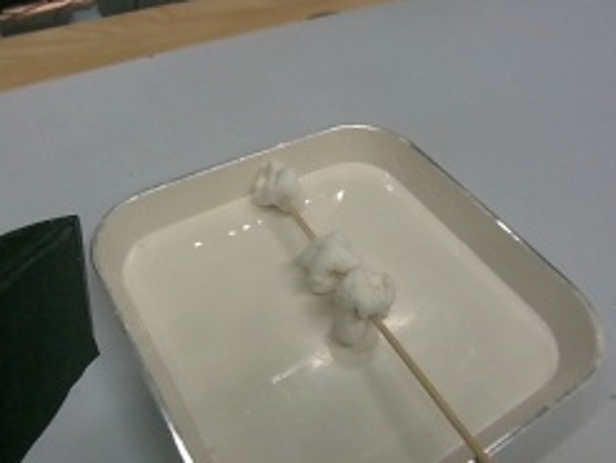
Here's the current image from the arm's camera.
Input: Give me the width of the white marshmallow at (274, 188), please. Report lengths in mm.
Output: 21
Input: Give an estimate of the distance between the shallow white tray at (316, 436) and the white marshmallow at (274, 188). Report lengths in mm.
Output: 112
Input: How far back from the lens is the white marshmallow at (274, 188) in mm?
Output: 248
